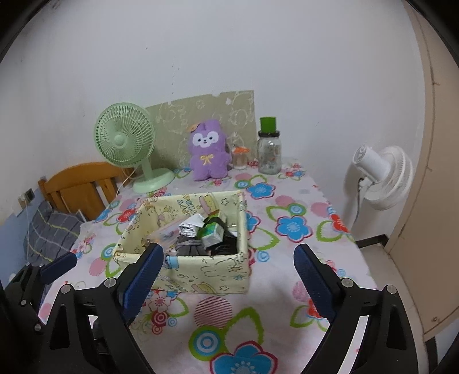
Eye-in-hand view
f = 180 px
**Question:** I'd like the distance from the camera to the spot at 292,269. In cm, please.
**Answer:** 27.2

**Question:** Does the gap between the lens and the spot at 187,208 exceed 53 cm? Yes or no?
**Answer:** No

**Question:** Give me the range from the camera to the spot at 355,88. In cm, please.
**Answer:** 49.7

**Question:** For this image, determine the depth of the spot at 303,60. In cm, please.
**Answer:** 47.6

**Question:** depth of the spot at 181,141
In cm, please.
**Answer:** 66.9

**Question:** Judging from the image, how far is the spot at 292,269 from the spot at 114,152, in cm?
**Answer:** 56.0

